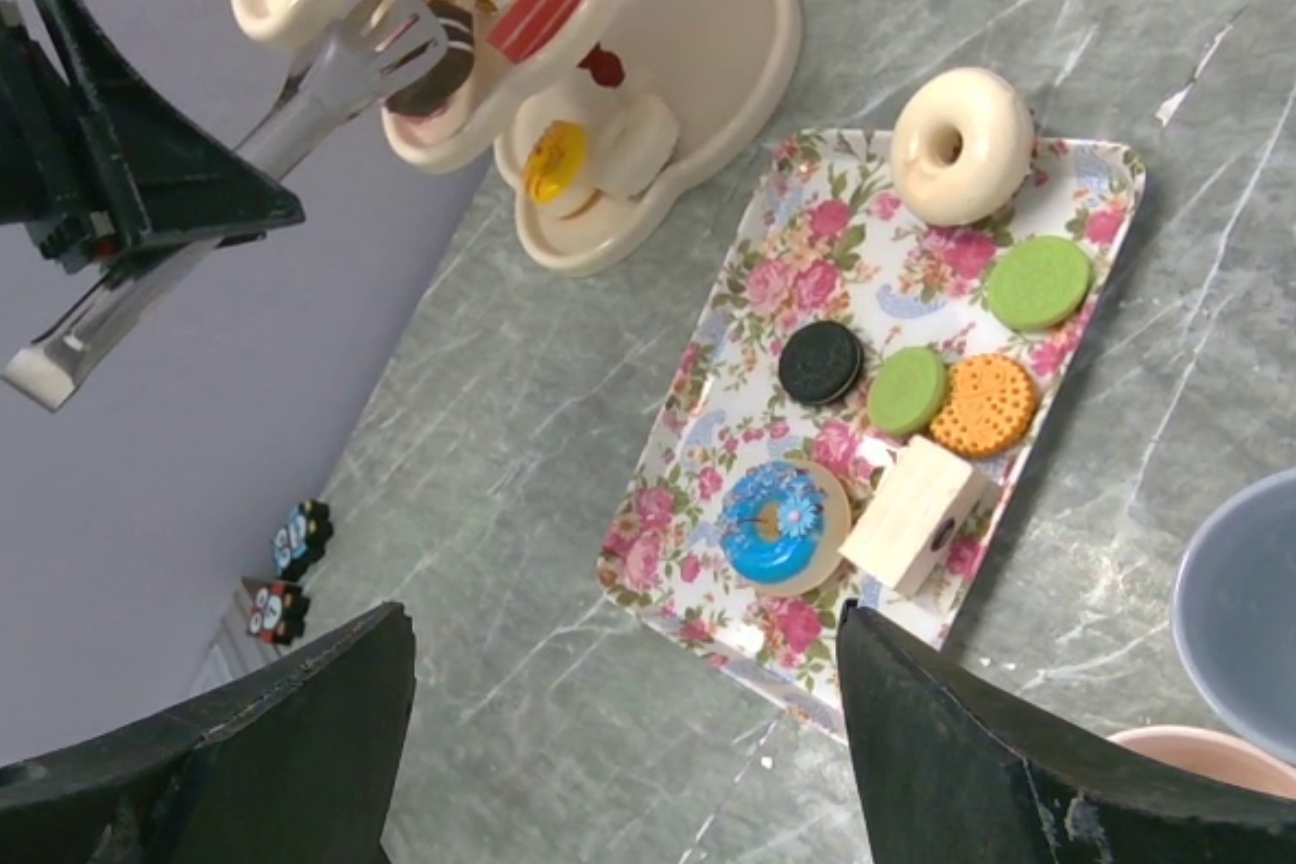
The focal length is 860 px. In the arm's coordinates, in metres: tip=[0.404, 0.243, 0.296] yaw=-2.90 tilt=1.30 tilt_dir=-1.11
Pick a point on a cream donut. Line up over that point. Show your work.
Cream donut: at (961, 138)
Spot straight below the gripper: (1069, 742)
Gap right in the picture: about 0.007 m (measured parallel to the ground, though from here the point appears left of the landing spot)
Gap up in the picture: about 0.272 m
Picture right, in the arm's axes = (cos(yaw), sin(yaw)) = (cos(-2.90), sin(-2.90)) = (-0.971, -0.239)
Picture up, in the arm's axes = (-sin(yaw), cos(yaw)) = (0.239, -0.971)
Move = gap right * picture right + gap up * picture up = 0.007 * (-0.971, -0.239) + 0.272 * (0.239, -0.971) = (0.058, -0.266) m
Target = tip + move = (0.404, 0.243) + (0.058, -0.266) = (0.462, -0.023) m
Distance to move = sqrt(0.058^2 + (-0.266)^2) = 0.272 m
Lined up before moving (within 0.02 m)? 0.272 >= 0.02, so no
